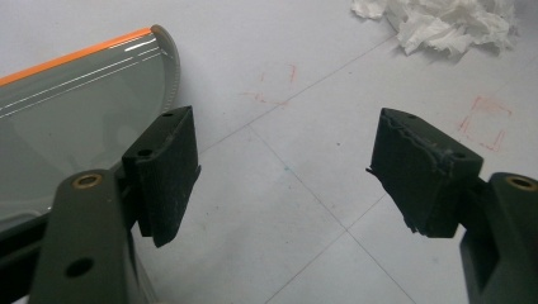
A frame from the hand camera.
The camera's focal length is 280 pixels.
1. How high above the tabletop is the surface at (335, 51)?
Approximately 0.0 cm.
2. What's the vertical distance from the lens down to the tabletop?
Approximately 15.1 cm.
